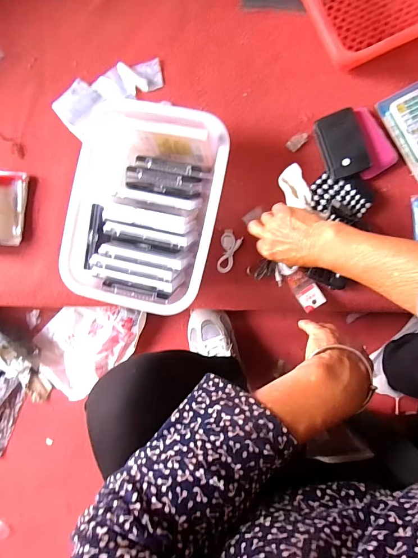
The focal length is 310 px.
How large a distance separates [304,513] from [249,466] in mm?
52

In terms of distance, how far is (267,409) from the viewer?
0.824 ft

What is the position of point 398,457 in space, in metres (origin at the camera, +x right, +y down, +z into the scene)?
(0.175, 0.165, 0.291)

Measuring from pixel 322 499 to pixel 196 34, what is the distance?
0.656 m

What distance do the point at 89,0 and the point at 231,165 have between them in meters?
0.392

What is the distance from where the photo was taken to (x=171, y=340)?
69.7 centimetres

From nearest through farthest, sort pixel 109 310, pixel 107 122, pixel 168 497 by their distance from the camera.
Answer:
pixel 168 497, pixel 107 122, pixel 109 310

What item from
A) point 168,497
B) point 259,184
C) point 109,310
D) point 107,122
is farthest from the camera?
point 109,310

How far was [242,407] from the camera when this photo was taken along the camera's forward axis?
0.255 m

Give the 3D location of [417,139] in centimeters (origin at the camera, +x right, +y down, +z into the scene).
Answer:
(31.0, -20.7, 46.9)

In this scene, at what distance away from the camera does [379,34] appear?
0.489 m

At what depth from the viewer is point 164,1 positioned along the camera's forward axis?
54.2 cm

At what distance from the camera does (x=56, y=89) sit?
55.9cm

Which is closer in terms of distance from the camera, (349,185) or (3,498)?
(349,185)

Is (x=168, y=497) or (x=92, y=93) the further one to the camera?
(x=92, y=93)

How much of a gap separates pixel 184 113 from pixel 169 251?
0.198m

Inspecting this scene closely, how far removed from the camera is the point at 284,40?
1.653 ft

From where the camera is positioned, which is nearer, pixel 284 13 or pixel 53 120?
pixel 284 13

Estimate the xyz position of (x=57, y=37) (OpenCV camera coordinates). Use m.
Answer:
(-0.267, -0.424, 0.554)

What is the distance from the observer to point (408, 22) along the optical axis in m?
0.488

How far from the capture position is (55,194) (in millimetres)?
560

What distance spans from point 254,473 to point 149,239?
31.5cm

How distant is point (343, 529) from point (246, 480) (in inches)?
2.75
